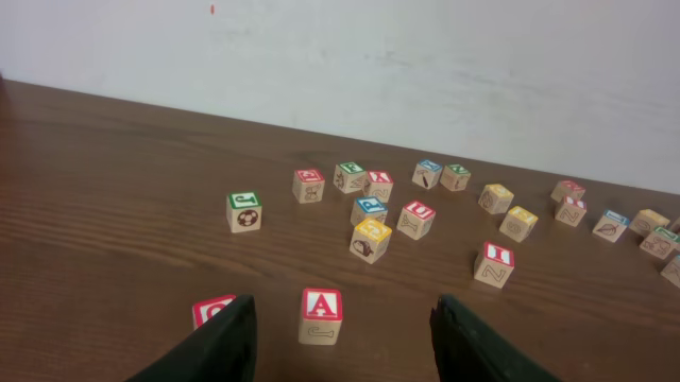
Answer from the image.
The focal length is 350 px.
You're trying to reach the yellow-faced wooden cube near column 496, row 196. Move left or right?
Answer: right
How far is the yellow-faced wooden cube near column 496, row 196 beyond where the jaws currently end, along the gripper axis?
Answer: Approximately 348 mm.
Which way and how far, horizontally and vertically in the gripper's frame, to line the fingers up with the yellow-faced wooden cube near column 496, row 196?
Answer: 210 mm to the right and 141 mm down.
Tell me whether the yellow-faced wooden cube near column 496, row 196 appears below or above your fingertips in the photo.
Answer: Above.
